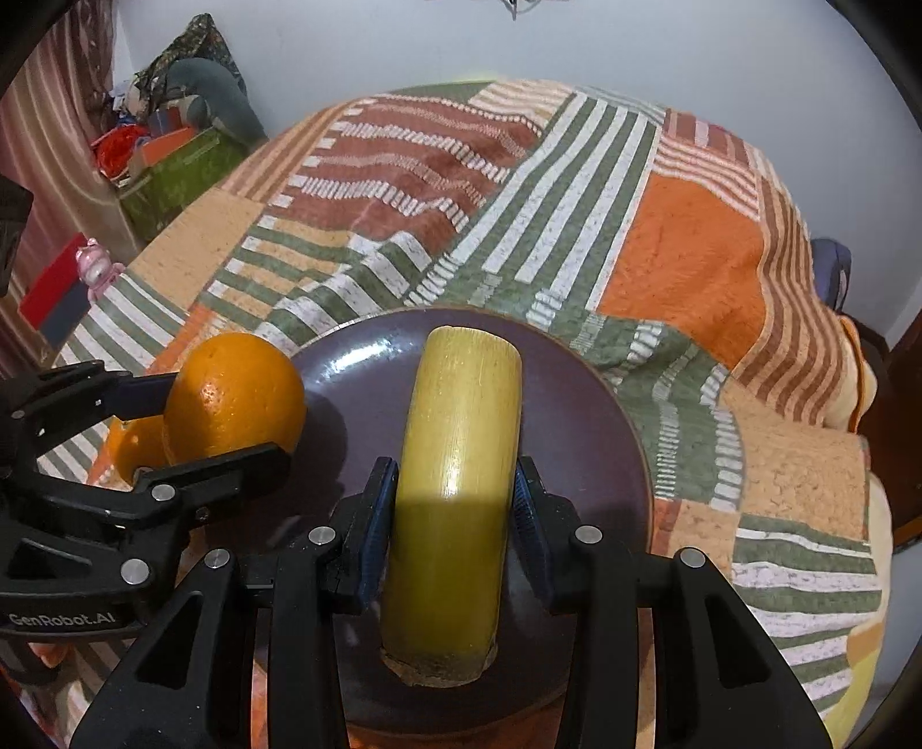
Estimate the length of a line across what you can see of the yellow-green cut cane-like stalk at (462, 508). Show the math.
Physical size ~ 3.4 cm
Edge pixels: (395, 501), (509, 513)
Apparent size = sqrt((509 - 395)**2 + (513 - 501)**2) = 115 px
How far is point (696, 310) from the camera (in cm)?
17.0
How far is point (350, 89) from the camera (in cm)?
85.4
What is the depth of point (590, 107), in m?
0.273
